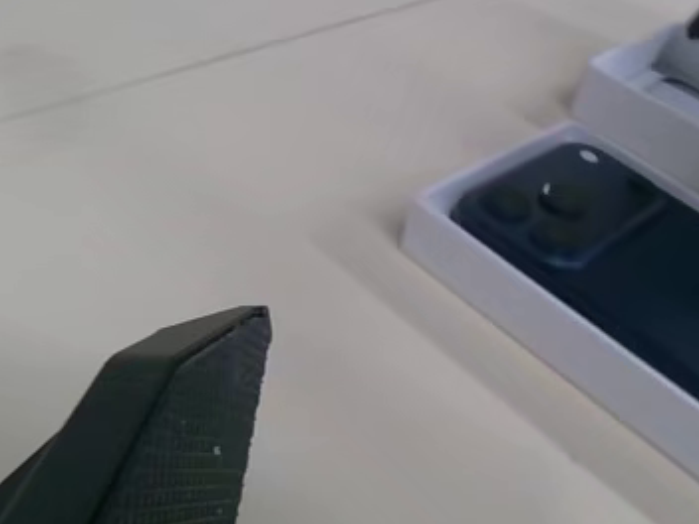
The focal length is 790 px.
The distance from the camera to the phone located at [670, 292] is 0.208 metres.
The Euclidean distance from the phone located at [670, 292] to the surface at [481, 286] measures 0.053 metres.
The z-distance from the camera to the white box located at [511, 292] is 0.205 metres.
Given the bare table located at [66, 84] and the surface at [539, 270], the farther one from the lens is the bare table located at [66, 84].
